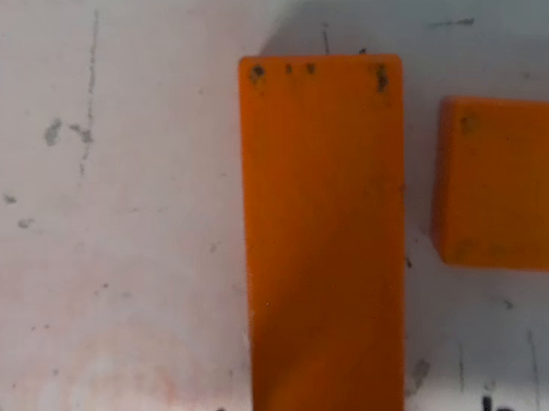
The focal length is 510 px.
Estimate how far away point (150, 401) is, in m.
0.109
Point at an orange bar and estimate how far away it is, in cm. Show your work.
Position in the image: (324, 104)
Opposite edges: (249, 308), (402, 305)
Apparent span = sqrt((402 - 249)^2 + (308 - 305)^2) = 153 px
True span: about 2.7 cm
Distance = focal length * true span / apparent span = 510 * 2.7 / 153 = 9.0 cm
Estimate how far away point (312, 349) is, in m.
0.090
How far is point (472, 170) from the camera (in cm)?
9.1
